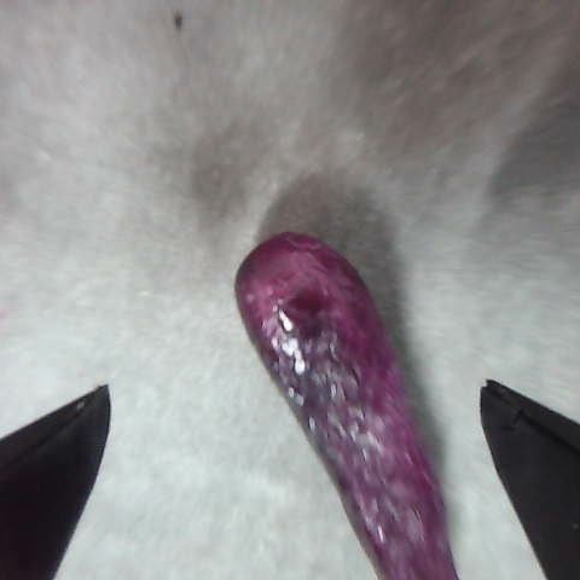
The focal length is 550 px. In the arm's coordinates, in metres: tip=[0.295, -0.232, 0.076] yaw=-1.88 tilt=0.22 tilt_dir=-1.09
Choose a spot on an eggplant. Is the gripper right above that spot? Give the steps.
Eggplant: at (331, 387)
Going straight down, the gripper lands at: (282, 364)
Error right in the image ≈ 0.014 m
Error up in the image ≈ -0.008 m
Image right, in the arm's axes = (cos(yaw), sin(yaw)) = (cos(-1.88), sin(-1.88)) = (-0.304, -0.953)
Image up, in the arm's axes = (-sin(yaw), cos(yaw)) = (0.953, -0.304)
Move = error right · image right + error up · image up = 0.014 · (-0.304, -0.953) + (-0.008) · (0.953, -0.304) = (-0.012, -0.011) m
Goal = tip + move = (0.295, -0.232) + (-0.012, -0.011) = (0.283, -0.243) m
Length of the move = √((-0.012)² + (-0.011)²) = 0.016 m
Lined up (within 0.02 m)? 0.016 < 0.02, so yes
